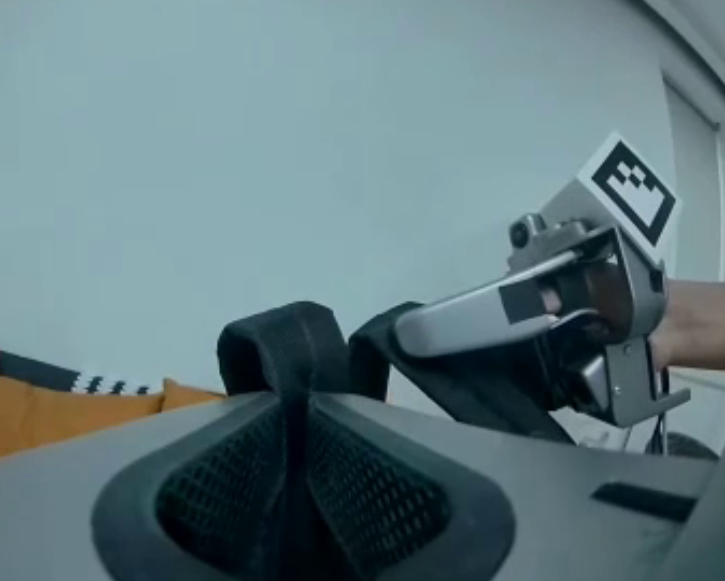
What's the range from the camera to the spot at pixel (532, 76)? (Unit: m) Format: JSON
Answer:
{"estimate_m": 1.155}
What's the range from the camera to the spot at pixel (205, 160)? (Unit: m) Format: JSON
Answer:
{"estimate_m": 0.805}
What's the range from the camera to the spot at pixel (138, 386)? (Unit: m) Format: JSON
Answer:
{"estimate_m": 0.797}
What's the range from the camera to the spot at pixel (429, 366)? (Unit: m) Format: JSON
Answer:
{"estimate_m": 0.179}
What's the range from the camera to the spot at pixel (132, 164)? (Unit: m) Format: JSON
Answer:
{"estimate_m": 0.737}
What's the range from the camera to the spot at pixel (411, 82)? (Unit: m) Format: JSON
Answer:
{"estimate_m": 0.985}
